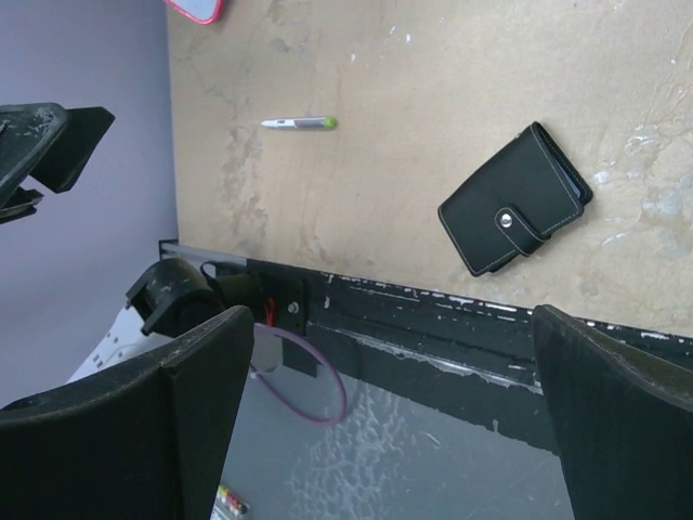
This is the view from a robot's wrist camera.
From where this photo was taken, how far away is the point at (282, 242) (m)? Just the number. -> 0.59
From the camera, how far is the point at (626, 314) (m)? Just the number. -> 0.31
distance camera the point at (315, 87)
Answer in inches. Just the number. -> 20
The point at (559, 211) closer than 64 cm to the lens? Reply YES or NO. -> YES
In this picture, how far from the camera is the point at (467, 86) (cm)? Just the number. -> 39
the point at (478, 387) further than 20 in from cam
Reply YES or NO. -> NO
